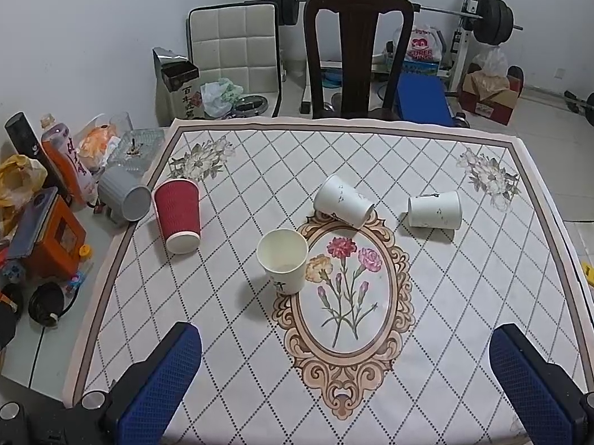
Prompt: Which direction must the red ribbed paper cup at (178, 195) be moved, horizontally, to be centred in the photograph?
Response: right

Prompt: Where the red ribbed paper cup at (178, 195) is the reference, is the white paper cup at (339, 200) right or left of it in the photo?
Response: right

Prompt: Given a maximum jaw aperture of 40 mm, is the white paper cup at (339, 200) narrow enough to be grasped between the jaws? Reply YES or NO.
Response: NO.

